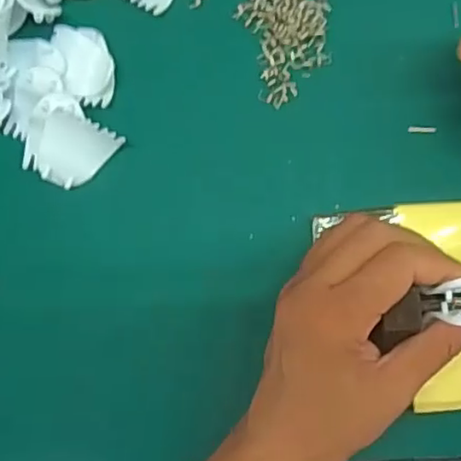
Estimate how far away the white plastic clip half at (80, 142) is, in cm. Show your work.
Edge pixels: (30, 116), (101, 168)
Physical size ~ 4.8 cm
Size in the image = sqrt((101 - 30)**2 + (168 - 116)**2) = 88 px
Focal length ~ 620 px
Distance from the camera = focal length * physical size / size in the image = 620 * 4.8 / 88 = 33.8 cm
